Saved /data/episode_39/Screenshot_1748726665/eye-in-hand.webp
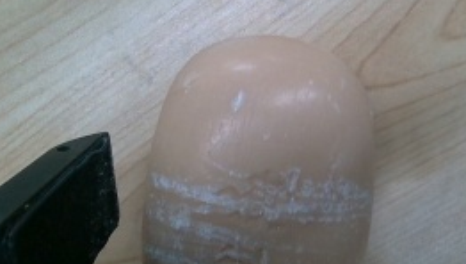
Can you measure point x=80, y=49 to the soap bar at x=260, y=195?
7.4 cm

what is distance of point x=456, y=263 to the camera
11.2 cm

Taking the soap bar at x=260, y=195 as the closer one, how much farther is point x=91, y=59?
4.1 cm

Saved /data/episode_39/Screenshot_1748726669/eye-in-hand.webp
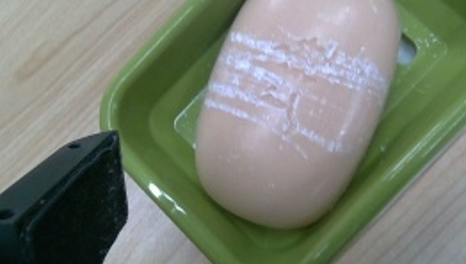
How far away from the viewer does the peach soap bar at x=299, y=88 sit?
12.0 cm

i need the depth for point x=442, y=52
14.4 cm

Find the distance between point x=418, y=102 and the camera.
14.2 cm

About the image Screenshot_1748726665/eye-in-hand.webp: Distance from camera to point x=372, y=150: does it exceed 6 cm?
yes

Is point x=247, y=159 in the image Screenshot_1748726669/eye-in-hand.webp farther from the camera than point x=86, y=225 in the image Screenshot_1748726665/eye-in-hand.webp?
yes

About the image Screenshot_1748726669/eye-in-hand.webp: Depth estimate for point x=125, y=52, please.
17.4 cm

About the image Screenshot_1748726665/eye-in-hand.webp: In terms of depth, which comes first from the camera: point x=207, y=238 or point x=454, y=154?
point x=207, y=238

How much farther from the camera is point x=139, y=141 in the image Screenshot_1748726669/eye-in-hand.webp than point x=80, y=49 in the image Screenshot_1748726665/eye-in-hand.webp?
2.3 cm

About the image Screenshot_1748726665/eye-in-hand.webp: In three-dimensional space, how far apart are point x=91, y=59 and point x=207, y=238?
6.8 cm

